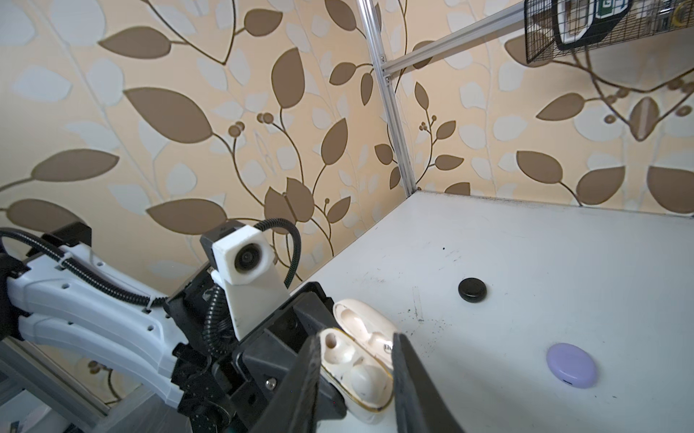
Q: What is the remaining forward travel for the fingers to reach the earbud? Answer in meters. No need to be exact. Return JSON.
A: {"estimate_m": 0.02}
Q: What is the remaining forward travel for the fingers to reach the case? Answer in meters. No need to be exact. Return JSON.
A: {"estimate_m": 0.03}
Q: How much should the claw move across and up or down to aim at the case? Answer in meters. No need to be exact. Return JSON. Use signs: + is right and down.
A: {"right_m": 0.00, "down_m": 0.04}
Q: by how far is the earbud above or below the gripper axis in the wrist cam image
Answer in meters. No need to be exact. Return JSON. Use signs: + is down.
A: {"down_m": 0.05}
